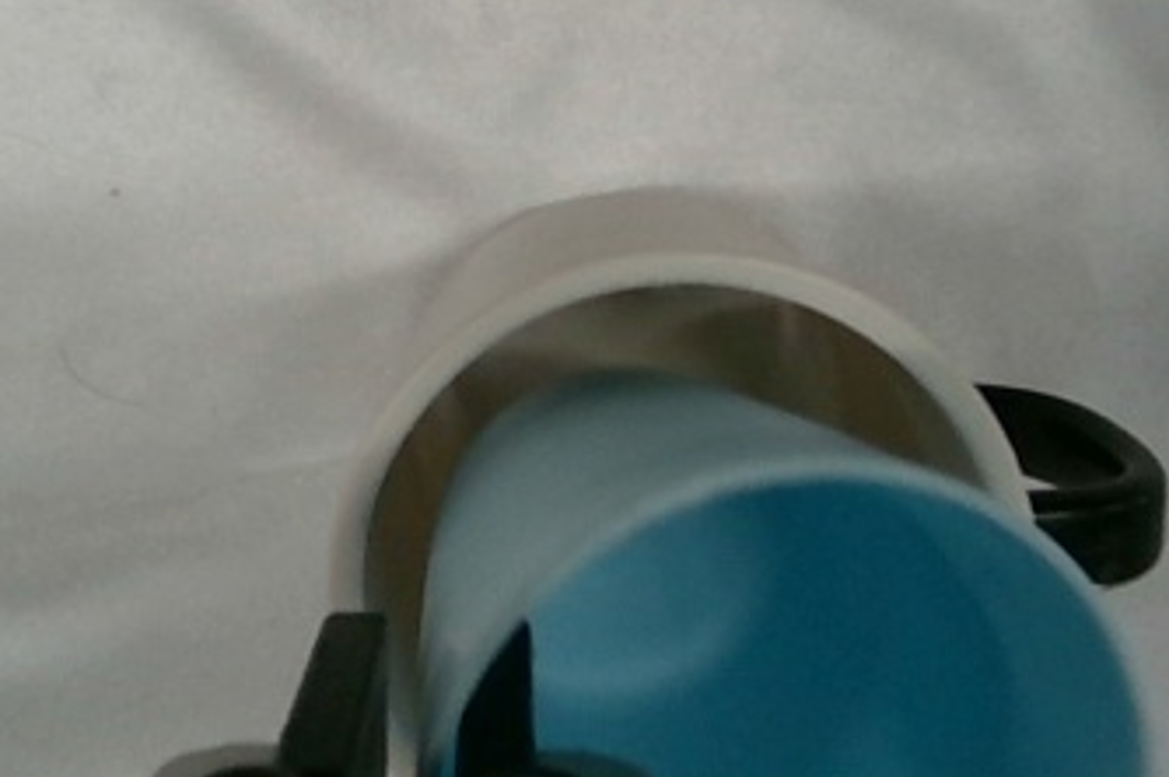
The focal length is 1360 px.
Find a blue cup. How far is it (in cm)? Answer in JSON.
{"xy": [782, 610], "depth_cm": 20.1}
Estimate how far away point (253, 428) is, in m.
0.267
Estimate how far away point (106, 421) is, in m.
0.267
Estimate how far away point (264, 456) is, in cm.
26.8
